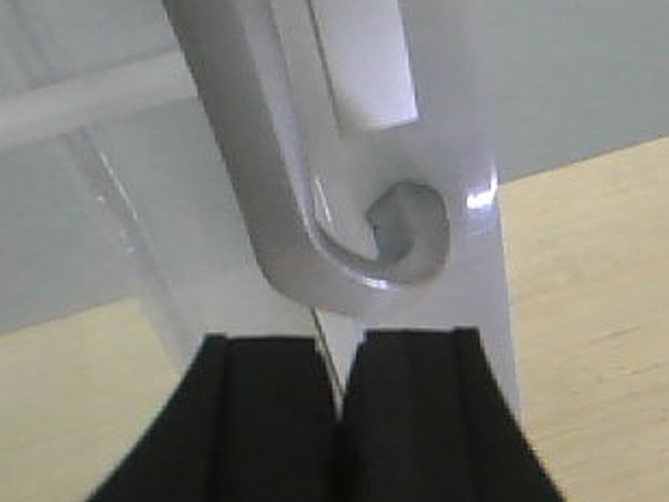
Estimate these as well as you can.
<question>What's the as-the-crow-flies distance from the surface at (29, 22) to the surface at (155, 18)? Measure in inches. Return JSON.</question>
<answer>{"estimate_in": 1.4}</answer>
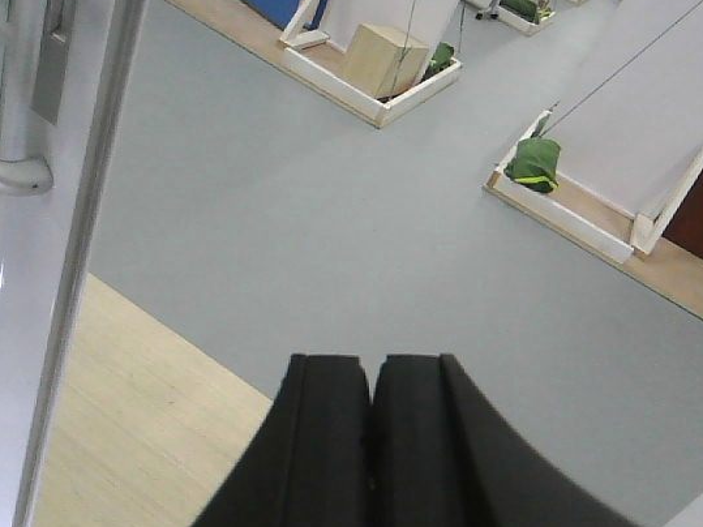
<question>What's the as-the-crow-flies distance from the surface at (108, 368) to the cardboard box at (388, 59)? Measure in inches. Return JSON.</question>
<answer>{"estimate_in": 71.2}</answer>
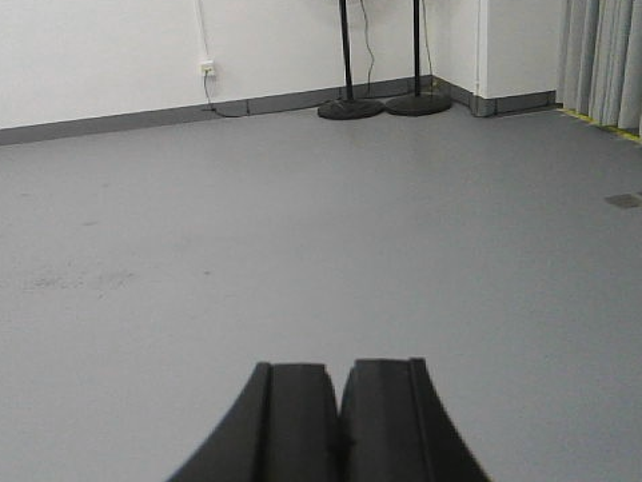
<question>What's the as-the-crow-flies distance from the surface at (191, 358) to the white wall at (62, 28)? Measure in inches. Return JSON.</question>
<answer>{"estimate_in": 103.7}</answer>
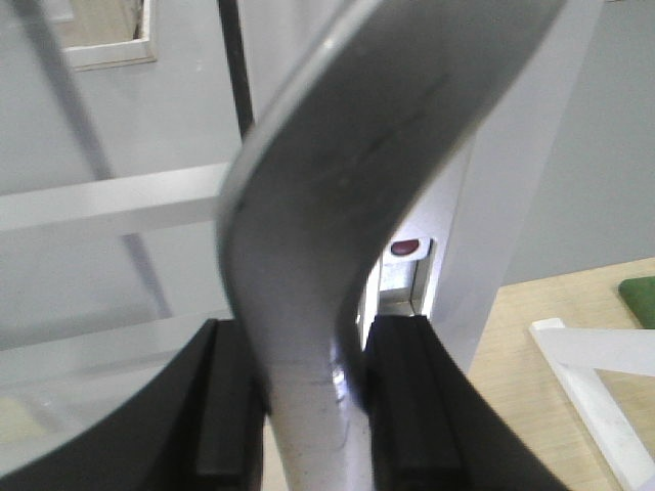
<question>What's the as-the-crow-flies distance from the handle at (357, 154) to the surface at (533, 425)? Measure in inches. Return JSON.</question>
<answer>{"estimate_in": 44.5}</answer>
